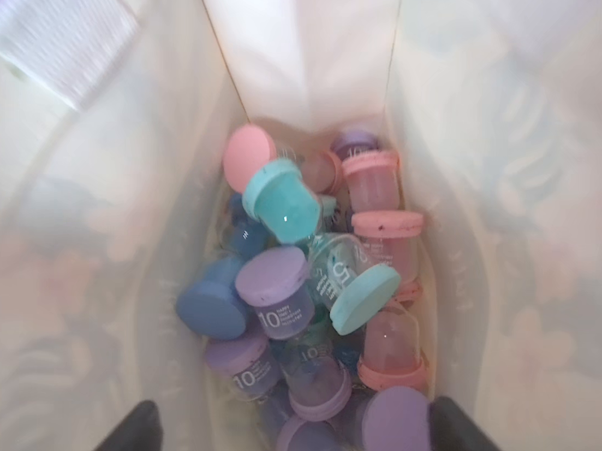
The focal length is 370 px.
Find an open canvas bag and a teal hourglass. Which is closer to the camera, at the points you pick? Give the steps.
Open canvas bag: at (313, 36), depth ≈ 20.0 cm
Teal hourglass: at (280, 203), depth ≈ 22.1 cm
Compare the depths: 20.0 < 22.1
Closer to the camera: open canvas bag
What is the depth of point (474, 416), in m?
0.18
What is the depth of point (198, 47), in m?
0.20
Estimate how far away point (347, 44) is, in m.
0.21
